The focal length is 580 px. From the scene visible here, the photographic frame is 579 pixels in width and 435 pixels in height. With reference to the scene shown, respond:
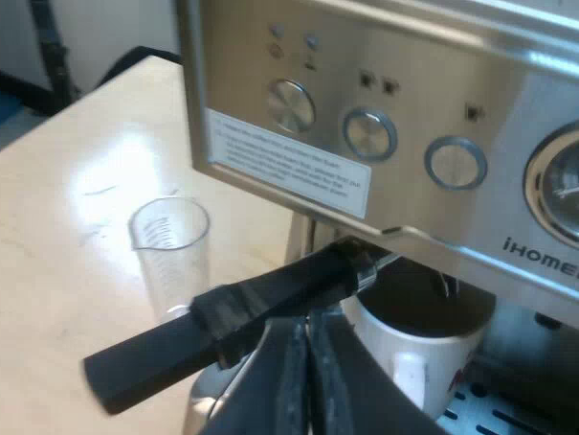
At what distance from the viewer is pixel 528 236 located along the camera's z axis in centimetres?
19.1

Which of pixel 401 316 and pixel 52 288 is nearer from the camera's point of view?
pixel 401 316

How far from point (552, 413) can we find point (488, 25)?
0.29m

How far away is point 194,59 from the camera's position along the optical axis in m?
0.21

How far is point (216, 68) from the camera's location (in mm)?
212

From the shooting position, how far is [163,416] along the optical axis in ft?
1.35

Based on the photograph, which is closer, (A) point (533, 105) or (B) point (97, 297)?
(A) point (533, 105)

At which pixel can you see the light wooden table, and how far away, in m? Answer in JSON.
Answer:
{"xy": [62, 223], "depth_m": 0.541}

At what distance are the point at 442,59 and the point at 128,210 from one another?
0.44 m

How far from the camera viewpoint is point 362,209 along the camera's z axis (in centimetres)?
21.9

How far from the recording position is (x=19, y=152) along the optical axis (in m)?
0.61

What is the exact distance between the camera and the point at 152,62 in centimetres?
75.6

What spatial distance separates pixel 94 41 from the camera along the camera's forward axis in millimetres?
1366

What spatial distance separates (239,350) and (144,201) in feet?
1.18

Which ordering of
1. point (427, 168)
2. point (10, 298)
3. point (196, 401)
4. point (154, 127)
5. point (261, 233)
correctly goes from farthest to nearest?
1. point (154, 127)
2. point (261, 233)
3. point (10, 298)
4. point (196, 401)
5. point (427, 168)

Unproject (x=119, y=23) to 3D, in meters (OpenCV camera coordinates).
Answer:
(-0.371, -0.423, 1.299)

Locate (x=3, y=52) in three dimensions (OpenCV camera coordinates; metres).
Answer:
(-0.790, -0.456, 1.649)

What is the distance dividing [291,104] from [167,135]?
1.519 feet

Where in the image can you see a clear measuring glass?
(169, 247)
